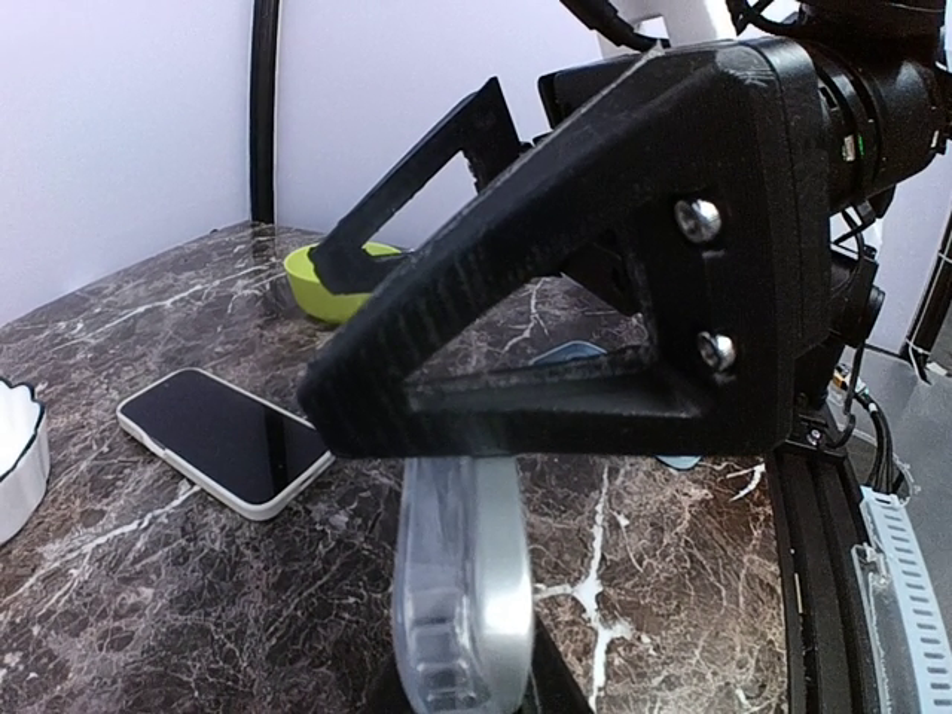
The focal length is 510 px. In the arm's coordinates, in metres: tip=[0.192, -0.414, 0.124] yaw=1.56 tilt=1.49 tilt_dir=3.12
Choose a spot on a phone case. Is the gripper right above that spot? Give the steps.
Phone case: pixel (256, 512)
Where the gripper would land: (475, 630)
Offset right in the picture ≈ -0.101 m
Offset up in the picture ≈ 0.120 m
Picture right, in the arm's axes = (cos(yaw), sin(yaw)) = (cos(1.56), sin(1.56)) = (0.011, 1.000)
Picture up, in the arm's axes = (-sin(yaw), cos(yaw)) = (-1.000, 0.011)
Move = offset right × picture right + offset up × picture up = -0.101 × (0.011, 1.000) + 0.120 × (-1.000, 0.011) = (-0.121, -0.100) m
New position = tip + move = (0.192, -0.414) + (-0.121, -0.100) = (0.071, -0.514) m
Length of the move = √((-0.121)² + (-0.100)²) = 0.157 m
Lined up (within 0.02 m)? 0.157 ≥ 0.02, so no
